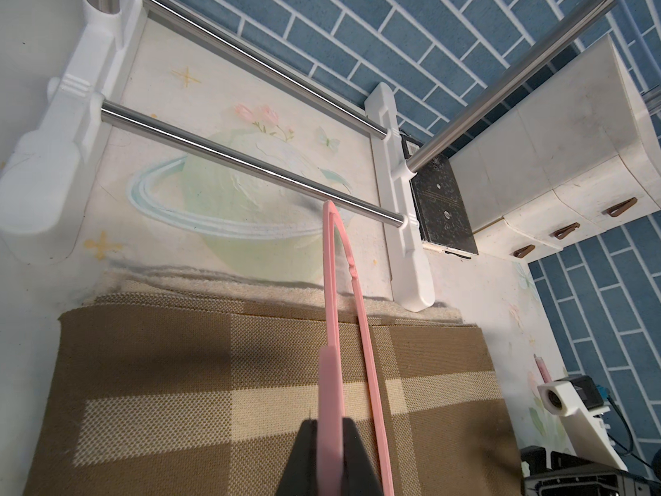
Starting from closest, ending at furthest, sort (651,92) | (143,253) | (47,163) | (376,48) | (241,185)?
(47,163) → (143,253) → (241,185) → (376,48) → (651,92)

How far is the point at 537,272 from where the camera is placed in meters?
0.726

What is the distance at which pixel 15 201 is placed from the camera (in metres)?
0.167

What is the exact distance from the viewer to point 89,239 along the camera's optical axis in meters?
0.213

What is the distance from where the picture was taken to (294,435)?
212 millimetres

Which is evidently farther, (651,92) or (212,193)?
(651,92)

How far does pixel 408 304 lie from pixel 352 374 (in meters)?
0.133

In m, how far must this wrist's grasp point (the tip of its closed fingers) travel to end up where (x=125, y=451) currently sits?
0.144

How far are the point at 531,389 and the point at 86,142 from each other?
0.681m

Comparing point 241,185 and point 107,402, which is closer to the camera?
point 107,402

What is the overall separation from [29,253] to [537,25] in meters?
0.689

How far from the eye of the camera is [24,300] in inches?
7.08

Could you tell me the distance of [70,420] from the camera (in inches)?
5.75

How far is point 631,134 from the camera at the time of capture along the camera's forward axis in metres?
0.380

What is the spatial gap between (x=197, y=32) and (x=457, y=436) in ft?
1.719

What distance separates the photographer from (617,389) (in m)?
0.571

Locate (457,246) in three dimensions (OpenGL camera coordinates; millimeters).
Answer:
(221, 0, -488)

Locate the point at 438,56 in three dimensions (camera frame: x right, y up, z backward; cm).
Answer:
(18.2, 30.1, -49.1)

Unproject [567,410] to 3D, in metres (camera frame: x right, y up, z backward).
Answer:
(0.250, -0.161, -0.286)

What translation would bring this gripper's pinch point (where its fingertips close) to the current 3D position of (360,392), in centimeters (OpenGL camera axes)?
(3.0, -7.5, -17.0)

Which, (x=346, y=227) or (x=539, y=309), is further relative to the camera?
(x=539, y=309)

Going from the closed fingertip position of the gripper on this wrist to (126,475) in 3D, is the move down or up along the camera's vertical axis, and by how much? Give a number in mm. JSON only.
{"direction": "down", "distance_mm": 65}

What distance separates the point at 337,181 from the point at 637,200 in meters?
0.490

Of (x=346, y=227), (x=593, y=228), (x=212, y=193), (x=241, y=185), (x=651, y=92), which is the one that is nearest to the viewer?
(x=212, y=193)

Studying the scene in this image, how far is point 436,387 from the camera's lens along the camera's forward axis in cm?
31.5

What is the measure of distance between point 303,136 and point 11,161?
0.967 ft

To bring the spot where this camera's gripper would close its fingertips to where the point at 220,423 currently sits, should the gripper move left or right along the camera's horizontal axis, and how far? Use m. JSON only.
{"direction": "left", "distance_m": 0.076}
